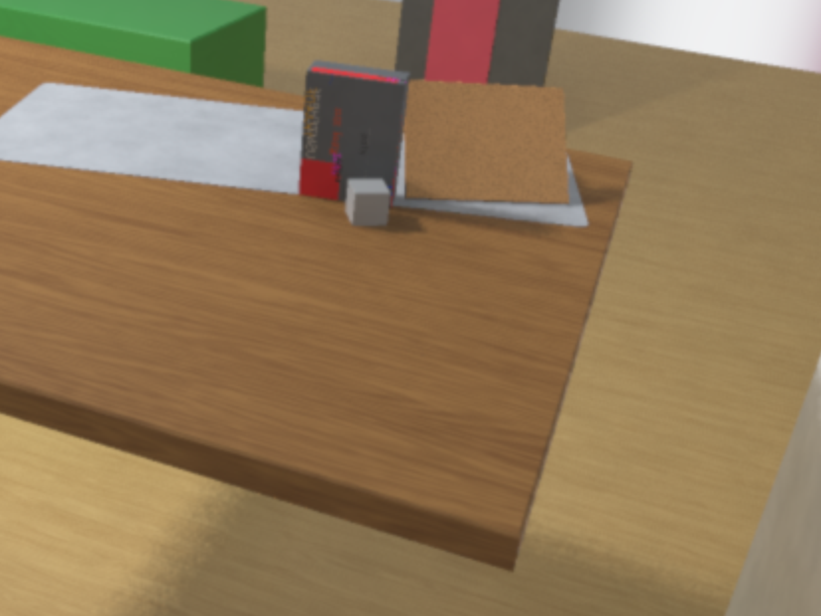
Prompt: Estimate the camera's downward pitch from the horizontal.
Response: 29 deg.

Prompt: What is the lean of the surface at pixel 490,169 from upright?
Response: 40 deg.

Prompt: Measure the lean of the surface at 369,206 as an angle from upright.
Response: 0 deg.

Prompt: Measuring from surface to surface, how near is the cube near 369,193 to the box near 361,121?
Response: 7 mm.

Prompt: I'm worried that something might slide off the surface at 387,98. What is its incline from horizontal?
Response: 90 deg.

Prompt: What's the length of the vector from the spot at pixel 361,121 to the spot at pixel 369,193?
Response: 70 mm.

